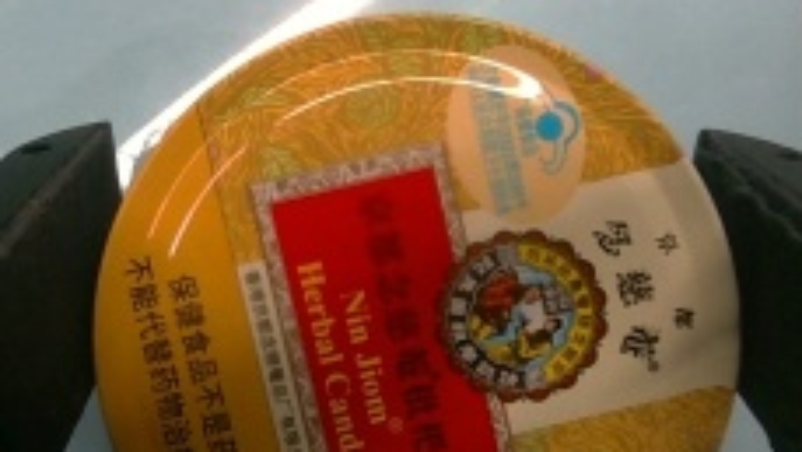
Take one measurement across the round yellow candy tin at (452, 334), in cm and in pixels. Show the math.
True span ≈ 6.5 cm
Edges: (96, 334), (733, 334)
Span in the image = 733 − 96 = 637 px
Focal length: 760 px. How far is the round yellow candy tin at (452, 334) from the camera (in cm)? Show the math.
Distance = focal length × true span ÷ span in the image = 760 × 6.5 ÷ 637 = 7.8 cm
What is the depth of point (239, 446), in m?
0.08
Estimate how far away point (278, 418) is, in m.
0.08
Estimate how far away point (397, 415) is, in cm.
8.2
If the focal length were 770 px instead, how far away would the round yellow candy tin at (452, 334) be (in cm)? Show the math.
Distance = focal length × true span ÷ span in the image = 770 × 6.5 ÷ 637 = 7.9 cm
